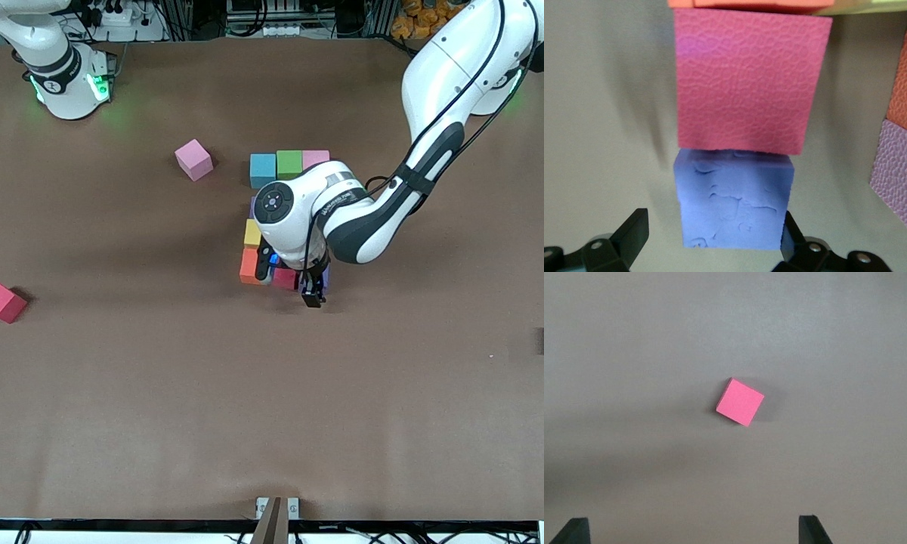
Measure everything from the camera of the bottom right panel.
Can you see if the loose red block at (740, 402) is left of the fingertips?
no
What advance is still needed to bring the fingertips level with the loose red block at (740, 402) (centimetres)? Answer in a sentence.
For the fingertips to be even with the loose red block at (740, 402), the arm must advance 42 centimetres.
